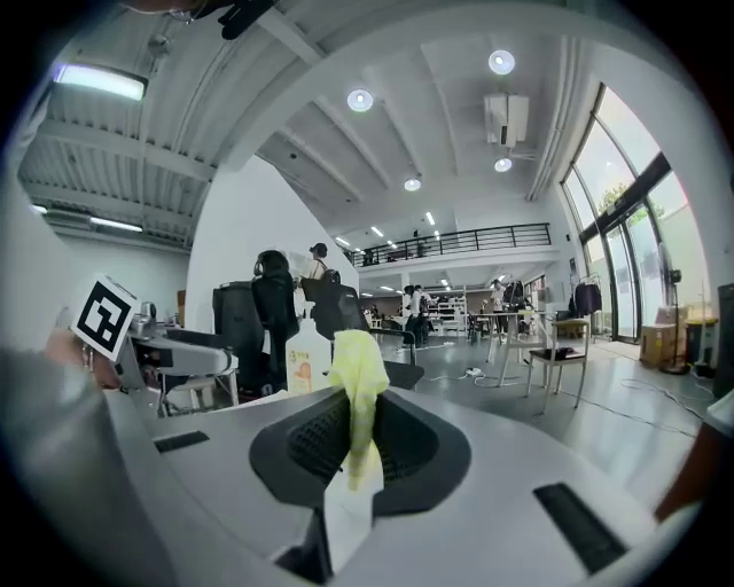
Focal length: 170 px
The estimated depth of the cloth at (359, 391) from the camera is 0.088 m.
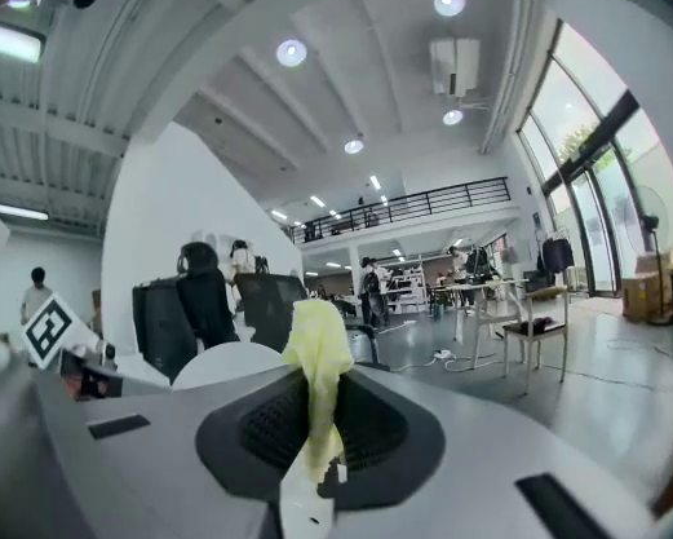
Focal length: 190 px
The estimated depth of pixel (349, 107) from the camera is 4.228 m.
